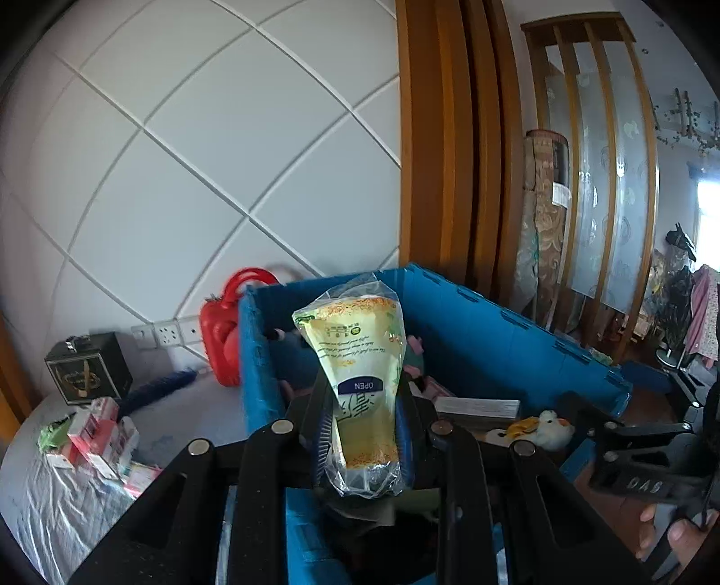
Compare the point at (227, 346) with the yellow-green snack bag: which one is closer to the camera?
the yellow-green snack bag

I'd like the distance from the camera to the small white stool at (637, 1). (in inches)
I don't see the small white stool anywhere in the frame.

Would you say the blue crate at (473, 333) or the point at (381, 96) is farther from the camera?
the point at (381, 96)

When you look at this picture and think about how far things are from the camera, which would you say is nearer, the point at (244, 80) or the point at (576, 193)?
the point at (244, 80)

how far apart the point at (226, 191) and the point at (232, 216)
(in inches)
about 2.8 inches

